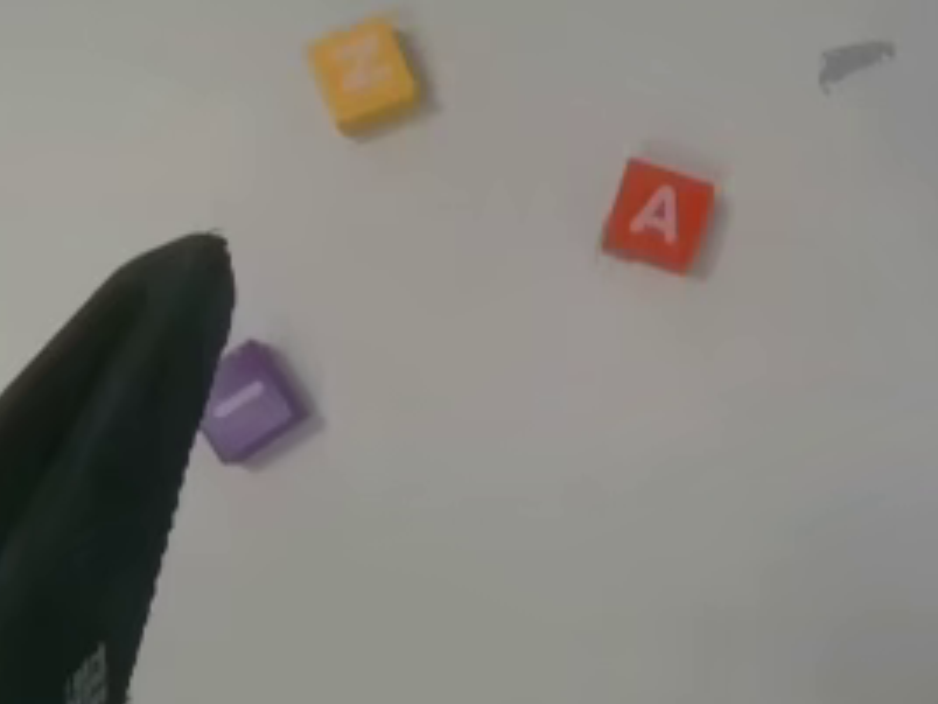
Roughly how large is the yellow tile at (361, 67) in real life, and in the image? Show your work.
True size ≈ 3.3 cm
Edge pixels: (345, 28), (382, 119)
Apparent size = √((382 - 345)² + (119 - 28)²) = 98 px
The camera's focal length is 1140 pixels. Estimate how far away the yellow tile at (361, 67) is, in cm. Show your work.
Distance from the camera = focal length × true size / apparent size = 1140 × 3.3 / 98 = 38.4 cm
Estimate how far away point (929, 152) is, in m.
0.387
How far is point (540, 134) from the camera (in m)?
0.387
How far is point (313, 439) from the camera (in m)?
0.376
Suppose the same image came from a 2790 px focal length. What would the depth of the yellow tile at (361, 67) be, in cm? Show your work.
Distance from the camera = focal length × true size / apparent size = 2790 × 3.3 / 98 = 93.9 cm
